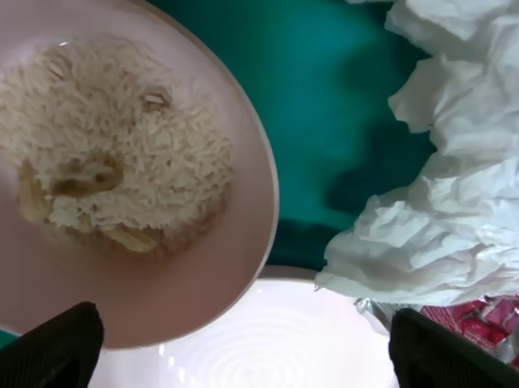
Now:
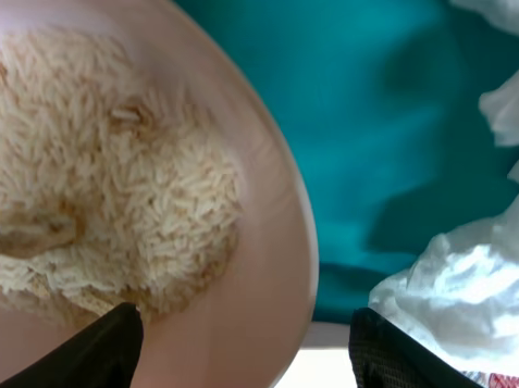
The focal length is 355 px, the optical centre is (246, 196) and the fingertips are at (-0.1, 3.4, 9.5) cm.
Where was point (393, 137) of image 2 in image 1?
[346, 125]
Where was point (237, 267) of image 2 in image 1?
[228, 218]
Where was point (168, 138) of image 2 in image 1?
[183, 118]
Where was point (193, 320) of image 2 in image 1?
[194, 258]
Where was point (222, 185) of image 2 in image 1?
[220, 154]
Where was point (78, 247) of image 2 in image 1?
[116, 193]
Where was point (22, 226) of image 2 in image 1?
[76, 176]
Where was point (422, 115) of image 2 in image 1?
[364, 109]
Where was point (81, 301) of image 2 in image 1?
[114, 235]
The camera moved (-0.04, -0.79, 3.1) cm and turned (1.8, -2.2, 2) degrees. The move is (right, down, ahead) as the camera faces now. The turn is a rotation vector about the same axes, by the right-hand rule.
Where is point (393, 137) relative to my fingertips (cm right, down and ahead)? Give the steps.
Same point in image 1: (346, 125)
Lens distortion: small
Without the rotation = (346, 125) rotated by (-1.8, 2.2, -2) degrees = (358, 132)
Parallax in x = 358 − 393 = -35 px
Pixels from centre = 358 − 246 = 112 px
Depth = (focal length × move right − pixels from centre × move ahead) ÷ parallax = (355 × (-0.04) − 112 × 3.1) ÷ (-35) = (-14.2 − 347.2) ÷ (-35) = -361.4 ÷ (-35) = 10.3 cm
Right of the camera = (x − centre x) × depth ÷ focal length = (393 − 246) × 10.3 ÷ 355 = 4.3 cm
Down from the camera = (y − centre y) × depth ÷ focal length = (137 − 196) × 10.3 ÷ 355 = -1.7 cm
Offset = (right, down, depth) − fingertips = (4.3, -1.7, 10.3) − (-0.1, 3.4, 9.5) = (4.4, -5.1, 0.8) cm
Would the fingertips close on that exact spot? no
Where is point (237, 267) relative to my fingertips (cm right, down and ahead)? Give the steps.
Same point in image 1: (228, 218)
Lens distortion: small
Without the rotation = (228, 218) rotated by (-1.8, 2.2, -2) degrees = (243, 230)
Parallax in y = 230 − 267 = -37 px
Pixels from centre = 230 − 196 = 34 px
Depth = (focal length × move down − pixels from centre × move ahead) ÷ parallax = (355 × (-0.79) − 34 × 3.1) ÷ (-37) = (-280.45 − 105.4) ÷ (-37) = -385.85 ÷ (-37) = 10.4 cm
Right of the camera = (x − centre x) × depth ÷ focal length = (237 − 246) × 10.4 ÷ 355 = -0.3 cm
Down from the camera = (y − centre y) × depth ÷ focal length = (267 − 196) × 10.4 ÷ 355 = 2.1 cm
Offset = (right, down, depth) − fingertips = (-0.3, 2.1, 10.4) − (-0.1, 3.4, 9.5) = (-0.2, -1.3, 0.9) cm
Would the fingertips close on that exact spot? maybe
